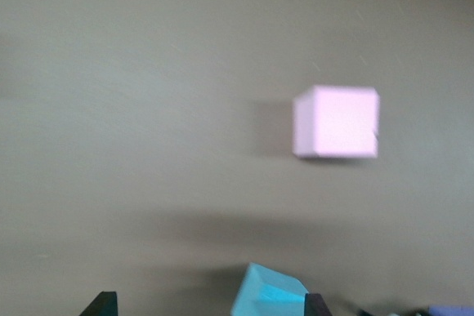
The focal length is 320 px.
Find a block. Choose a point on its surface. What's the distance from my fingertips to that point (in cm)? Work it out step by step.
Where the fingertips would meet: at (212, 300), depth ≈ 16.4 cm
Block: at (336, 117), depth ≈ 29.2 cm
Forward = object depth - fingertip depth = 29.2 - 16.4 = 12.8 cm
Right of the fingertips ≈ 10.7 cm
Down from the fingertips ≈ -12.0 cm
Straight-line distance = √(forward² + right² + down²) = √(12.8² + 10.7² + (-12.0)²) = 20.6 cm
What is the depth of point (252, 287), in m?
0.328
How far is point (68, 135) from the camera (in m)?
0.324
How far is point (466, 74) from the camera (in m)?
0.374
